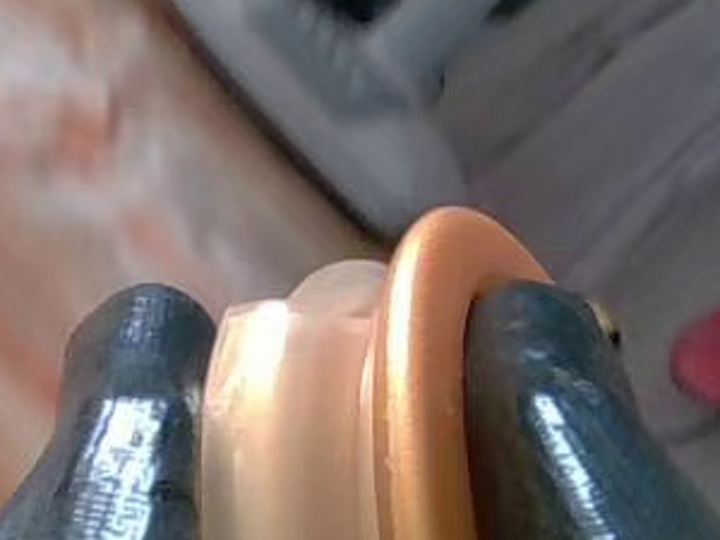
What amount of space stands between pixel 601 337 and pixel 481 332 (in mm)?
11

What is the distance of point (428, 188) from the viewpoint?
0.637 meters

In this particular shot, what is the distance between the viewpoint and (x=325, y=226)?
55.3 centimetres

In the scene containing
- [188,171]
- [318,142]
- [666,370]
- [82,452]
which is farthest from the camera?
[666,370]

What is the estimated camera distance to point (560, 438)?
6.9 centimetres

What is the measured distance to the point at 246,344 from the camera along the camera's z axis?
9.1 centimetres

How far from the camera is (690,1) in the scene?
2.987 ft

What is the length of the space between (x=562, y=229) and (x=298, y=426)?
84.4 cm

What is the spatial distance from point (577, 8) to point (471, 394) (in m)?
1.028

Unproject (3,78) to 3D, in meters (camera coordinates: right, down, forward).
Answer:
(-0.141, -0.076, 0.373)

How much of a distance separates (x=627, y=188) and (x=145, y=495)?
2.820 feet

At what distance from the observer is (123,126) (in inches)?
16.92

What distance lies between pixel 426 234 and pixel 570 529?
40 mm

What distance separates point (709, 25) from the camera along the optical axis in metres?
0.891

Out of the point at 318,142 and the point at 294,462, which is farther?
the point at 318,142

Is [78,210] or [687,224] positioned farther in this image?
[687,224]

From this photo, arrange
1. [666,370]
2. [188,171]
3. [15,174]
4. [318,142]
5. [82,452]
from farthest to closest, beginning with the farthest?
[666,370] → [318,142] → [188,171] → [15,174] → [82,452]

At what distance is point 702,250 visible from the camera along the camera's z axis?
34.62 inches

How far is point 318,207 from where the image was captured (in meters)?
0.573

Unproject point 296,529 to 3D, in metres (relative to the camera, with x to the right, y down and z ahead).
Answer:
(-0.005, 0.020, 0.075)

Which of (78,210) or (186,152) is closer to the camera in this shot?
(78,210)

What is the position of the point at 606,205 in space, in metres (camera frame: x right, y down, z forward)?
(0.215, -0.056, 0.891)
